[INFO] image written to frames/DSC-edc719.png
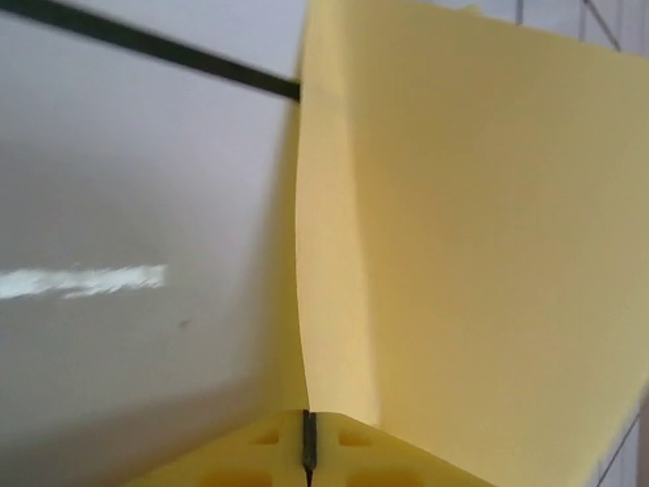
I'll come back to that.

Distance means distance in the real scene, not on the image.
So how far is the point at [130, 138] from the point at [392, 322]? 0.069 meters
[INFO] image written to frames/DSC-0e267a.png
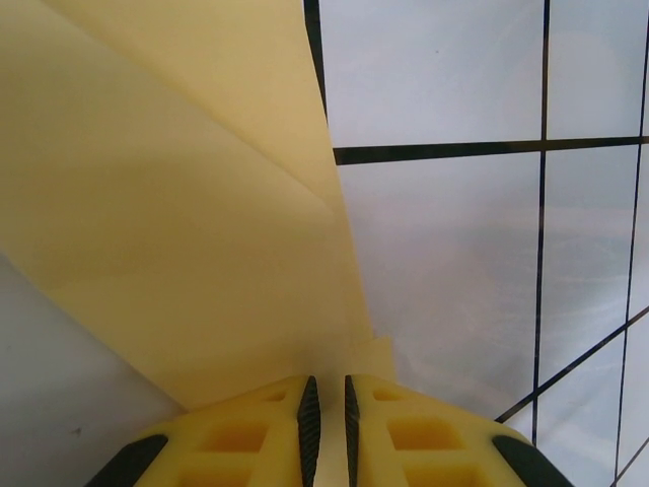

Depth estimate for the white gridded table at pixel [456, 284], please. 0.124 meters
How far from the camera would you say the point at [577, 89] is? 0.157 meters
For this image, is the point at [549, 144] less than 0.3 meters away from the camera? Yes
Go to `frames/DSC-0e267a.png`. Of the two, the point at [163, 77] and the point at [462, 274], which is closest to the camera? The point at [163, 77]
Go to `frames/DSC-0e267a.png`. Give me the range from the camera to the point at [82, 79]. 0.061 meters
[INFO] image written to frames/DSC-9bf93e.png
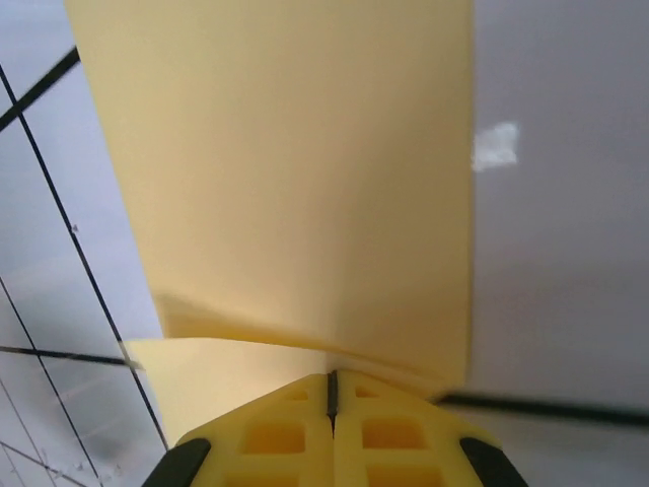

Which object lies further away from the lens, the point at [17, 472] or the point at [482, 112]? The point at [17, 472]
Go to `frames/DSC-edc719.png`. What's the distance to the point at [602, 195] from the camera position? 0.107 meters
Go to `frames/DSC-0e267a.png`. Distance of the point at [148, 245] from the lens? 0.070 meters
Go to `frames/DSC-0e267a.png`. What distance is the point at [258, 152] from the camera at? 0.080 meters
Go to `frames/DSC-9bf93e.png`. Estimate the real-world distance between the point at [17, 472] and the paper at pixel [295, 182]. 0.442 meters
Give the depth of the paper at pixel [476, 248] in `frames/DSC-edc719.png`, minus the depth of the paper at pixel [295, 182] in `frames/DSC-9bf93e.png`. 0.028 meters
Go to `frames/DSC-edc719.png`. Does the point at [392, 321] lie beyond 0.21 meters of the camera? No
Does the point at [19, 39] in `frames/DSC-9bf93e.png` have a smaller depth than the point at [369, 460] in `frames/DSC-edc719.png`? No
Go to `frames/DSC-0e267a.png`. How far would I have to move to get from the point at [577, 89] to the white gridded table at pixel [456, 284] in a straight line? 0.100 meters
